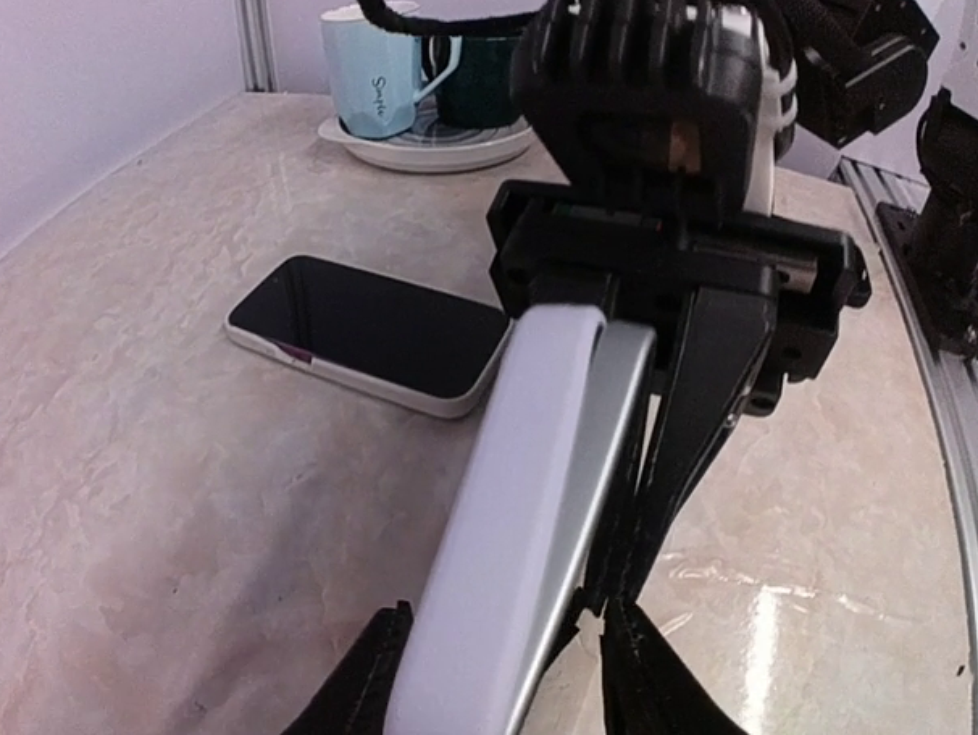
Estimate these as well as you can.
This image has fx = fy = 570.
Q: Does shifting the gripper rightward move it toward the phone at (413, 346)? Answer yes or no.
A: No.
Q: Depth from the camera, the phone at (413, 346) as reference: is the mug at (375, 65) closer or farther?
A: farther
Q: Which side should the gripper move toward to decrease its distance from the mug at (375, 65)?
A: left
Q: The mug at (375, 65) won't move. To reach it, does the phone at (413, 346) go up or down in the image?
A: up
